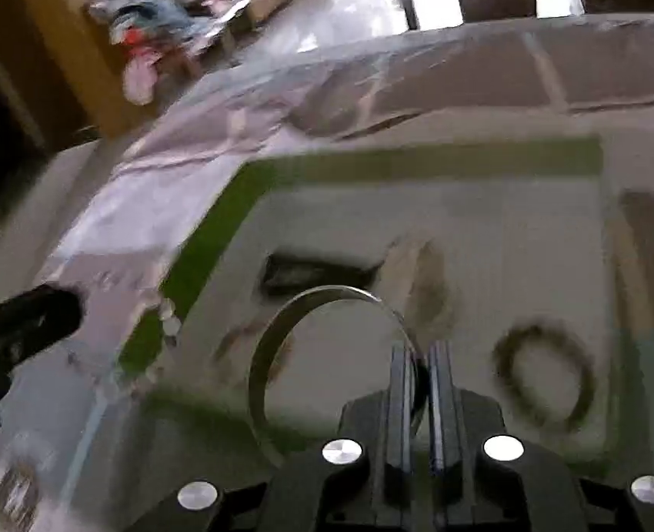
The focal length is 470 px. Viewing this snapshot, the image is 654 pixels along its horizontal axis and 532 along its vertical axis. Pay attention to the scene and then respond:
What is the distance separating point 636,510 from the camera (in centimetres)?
5.6

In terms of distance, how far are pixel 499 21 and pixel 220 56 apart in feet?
10.33

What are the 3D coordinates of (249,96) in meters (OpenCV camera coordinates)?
(-0.121, -0.245, 0.665)

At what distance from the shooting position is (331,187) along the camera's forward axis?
1.240 feet

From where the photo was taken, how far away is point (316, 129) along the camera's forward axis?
0.52 metres

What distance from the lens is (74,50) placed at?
269.9cm

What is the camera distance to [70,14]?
2491 mm

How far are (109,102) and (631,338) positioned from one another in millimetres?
3454

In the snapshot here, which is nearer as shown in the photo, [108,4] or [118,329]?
[118,329]

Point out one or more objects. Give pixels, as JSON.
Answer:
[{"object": "thin silver metal bangle", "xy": [305, 344]}]

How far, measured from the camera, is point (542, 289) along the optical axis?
267mm

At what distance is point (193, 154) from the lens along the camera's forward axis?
60.2 centimetres

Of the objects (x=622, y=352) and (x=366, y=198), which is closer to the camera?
(x=622, y=352)

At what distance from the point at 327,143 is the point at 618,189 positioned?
0.30 metres

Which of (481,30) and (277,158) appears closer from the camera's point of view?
(277,158)

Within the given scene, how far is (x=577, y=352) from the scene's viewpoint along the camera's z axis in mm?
234

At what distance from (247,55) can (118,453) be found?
3497 millimetres

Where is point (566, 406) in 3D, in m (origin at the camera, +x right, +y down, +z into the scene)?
(0.123, 0.077, 0.219)
